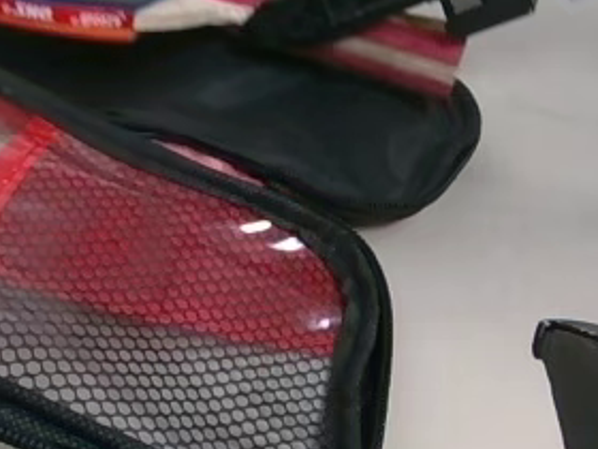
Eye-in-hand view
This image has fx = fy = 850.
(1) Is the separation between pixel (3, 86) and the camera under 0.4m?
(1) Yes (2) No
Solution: (1)
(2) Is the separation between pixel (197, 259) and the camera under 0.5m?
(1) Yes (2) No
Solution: (1)
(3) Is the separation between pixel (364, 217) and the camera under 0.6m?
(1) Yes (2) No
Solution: (1)
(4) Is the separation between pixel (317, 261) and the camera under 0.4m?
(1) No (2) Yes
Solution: (2)
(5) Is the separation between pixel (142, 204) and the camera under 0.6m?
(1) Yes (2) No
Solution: (1)
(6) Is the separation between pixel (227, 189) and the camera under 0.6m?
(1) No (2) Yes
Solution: (2)
